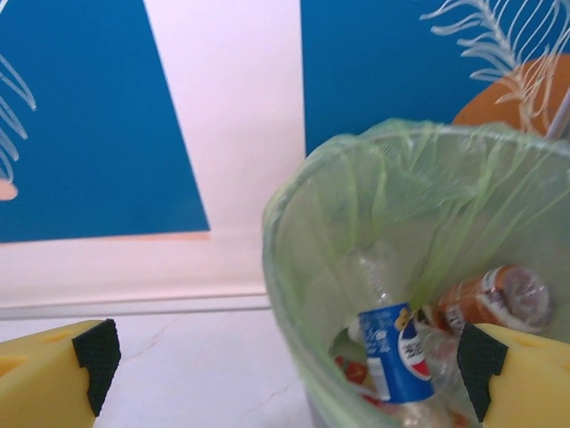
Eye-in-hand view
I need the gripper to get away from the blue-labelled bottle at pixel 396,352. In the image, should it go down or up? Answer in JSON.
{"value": "up"}
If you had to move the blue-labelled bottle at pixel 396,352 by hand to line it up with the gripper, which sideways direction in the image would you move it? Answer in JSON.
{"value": "left"}
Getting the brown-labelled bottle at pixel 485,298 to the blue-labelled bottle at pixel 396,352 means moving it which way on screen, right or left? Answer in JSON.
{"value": "left"}
